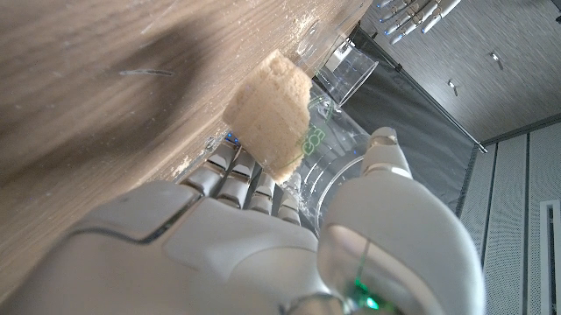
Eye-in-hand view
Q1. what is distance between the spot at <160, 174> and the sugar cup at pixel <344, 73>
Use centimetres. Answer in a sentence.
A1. My estimate is 32.0 cm.

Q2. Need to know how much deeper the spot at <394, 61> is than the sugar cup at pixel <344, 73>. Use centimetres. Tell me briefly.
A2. By about 66.9 cm.

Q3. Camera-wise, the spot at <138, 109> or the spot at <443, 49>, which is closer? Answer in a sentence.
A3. Pretty sure it's the spot at <138, 109>.

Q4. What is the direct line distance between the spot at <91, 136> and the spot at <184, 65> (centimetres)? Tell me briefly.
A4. About 7.3 cm, straight-line.

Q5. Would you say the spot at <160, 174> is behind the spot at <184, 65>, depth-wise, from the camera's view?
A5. Yep

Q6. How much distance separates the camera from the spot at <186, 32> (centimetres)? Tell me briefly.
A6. 12.6 cm from the camera.

